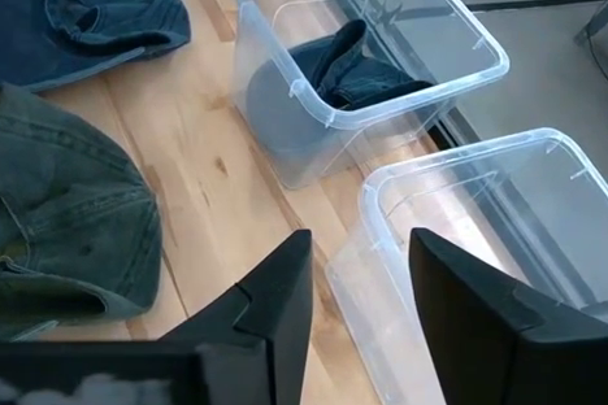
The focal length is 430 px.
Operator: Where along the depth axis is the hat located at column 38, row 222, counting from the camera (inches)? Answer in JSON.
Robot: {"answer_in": 13.1}
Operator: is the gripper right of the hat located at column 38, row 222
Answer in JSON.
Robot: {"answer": true}
